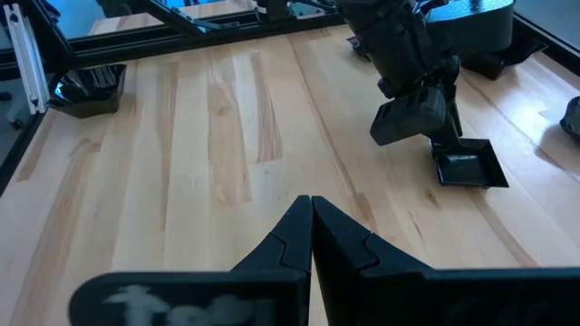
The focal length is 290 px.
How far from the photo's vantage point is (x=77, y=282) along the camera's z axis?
25.5 cm

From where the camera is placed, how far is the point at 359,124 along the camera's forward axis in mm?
359

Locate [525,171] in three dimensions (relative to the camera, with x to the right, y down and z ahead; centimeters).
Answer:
(24.1, 1.1, 29.8)

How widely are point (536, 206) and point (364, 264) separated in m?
0.303

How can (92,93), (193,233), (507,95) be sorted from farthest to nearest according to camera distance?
(92,93), (507,95), (193,233)

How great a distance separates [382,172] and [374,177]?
0.011 m

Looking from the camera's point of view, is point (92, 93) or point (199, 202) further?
point (92, 93)

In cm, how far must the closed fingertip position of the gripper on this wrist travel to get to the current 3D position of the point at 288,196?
19.1

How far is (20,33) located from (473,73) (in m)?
0.638

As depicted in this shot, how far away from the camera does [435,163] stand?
309 mm

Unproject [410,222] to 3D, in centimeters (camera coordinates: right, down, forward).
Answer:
(11.3, 5.6, 27.2)

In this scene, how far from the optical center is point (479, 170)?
29.5 cm

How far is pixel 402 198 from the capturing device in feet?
0.946

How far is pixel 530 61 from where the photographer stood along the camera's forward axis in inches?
16.39

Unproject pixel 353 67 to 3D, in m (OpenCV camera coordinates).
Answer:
(0.097, -0.139, 0.438)

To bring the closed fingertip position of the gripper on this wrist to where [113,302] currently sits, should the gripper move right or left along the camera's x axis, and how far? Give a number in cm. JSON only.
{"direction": "left", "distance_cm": 3.1}

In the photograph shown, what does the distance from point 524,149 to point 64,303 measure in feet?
1.529

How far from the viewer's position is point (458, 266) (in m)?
0.243

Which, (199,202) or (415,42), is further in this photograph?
(199,202)

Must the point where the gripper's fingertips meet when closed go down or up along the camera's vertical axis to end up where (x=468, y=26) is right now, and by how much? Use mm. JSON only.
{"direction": "up", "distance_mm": 123}

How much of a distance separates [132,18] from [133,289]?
0.698 meters

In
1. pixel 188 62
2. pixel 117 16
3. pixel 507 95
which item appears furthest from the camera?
pixel 117 16

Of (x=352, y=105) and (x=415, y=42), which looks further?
(x=352, y=105)

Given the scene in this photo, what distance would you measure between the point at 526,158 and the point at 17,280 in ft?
1.658

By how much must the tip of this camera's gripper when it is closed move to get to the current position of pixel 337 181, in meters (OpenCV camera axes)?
(0.040, 0.003, 0.198)

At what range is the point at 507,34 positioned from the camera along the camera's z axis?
0.224 metres

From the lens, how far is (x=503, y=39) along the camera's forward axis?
22.6cm
